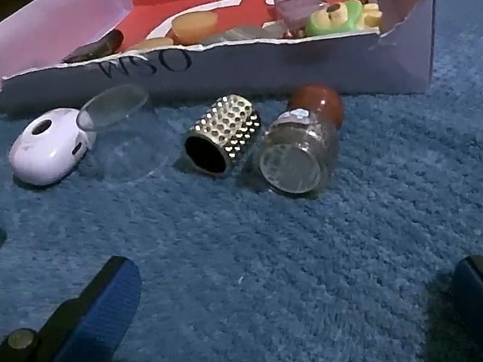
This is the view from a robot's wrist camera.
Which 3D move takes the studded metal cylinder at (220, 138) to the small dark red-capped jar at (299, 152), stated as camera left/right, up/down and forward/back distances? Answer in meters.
right by 0.032, down by 0.006 and back by 0.015

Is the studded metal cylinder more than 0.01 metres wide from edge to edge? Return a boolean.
true

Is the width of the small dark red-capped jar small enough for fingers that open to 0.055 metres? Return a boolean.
true

